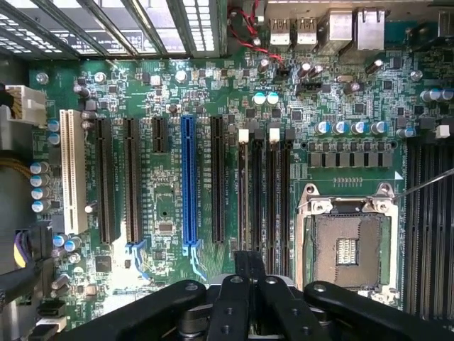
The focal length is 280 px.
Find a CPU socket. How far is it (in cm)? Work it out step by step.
Position in the image: (348, 248)
Edge pixels: (296, 241), (396, 241)
Span in pixels = 396 - 296 = 100 px
True span: about 7.6 cm
Distance = focal length * true span / span in pixels = 280 * 7.6 / 100 = 21.3 cm
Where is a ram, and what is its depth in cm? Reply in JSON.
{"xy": [246, 198], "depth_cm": 20.4}
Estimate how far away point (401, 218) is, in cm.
20.7
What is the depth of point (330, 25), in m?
0.172
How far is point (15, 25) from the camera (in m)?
0.149
